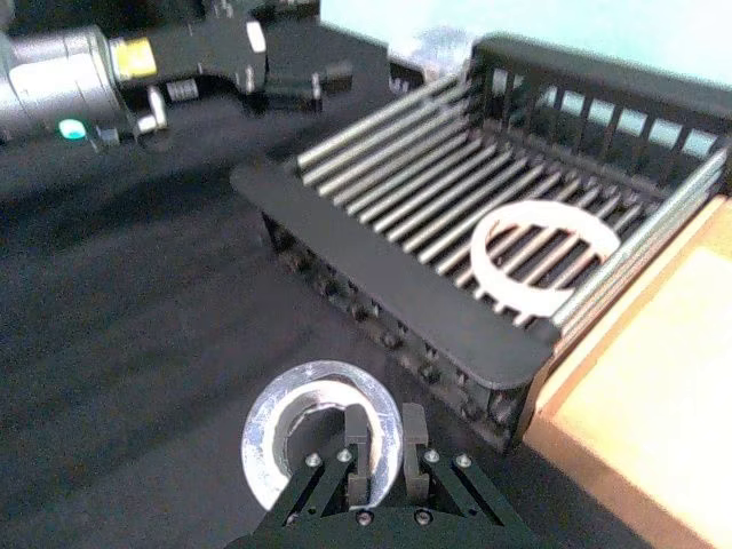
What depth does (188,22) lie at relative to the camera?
850 millimetres

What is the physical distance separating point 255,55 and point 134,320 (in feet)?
0.673

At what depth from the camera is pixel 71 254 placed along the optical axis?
0.390 m

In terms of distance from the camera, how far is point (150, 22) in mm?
853

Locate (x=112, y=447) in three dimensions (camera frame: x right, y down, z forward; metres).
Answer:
(-0.150, 0.098, 0.261)

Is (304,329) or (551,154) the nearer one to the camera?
(304,329)

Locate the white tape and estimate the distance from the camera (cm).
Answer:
(548, 249), 31.6 cm

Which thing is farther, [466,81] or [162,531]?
[466,81]

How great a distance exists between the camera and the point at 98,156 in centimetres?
50.7

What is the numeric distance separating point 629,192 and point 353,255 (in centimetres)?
23.7

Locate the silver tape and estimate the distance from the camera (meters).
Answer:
[321,443], 0.248 meters

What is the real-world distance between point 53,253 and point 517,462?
1.343ft

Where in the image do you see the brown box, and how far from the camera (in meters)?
(655,395), 0.241 meters

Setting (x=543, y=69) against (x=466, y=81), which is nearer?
(x=543, y=69)

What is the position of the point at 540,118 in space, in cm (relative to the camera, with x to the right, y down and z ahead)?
(16.2, -15.4, 42.2)

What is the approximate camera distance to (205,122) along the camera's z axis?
530 millimetres

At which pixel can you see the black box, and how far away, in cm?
(379,289), 20.1 cm

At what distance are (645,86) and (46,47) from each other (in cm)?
37.6

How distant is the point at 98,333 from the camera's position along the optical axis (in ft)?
1.061

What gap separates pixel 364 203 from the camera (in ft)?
1.190

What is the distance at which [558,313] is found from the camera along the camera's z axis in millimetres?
193
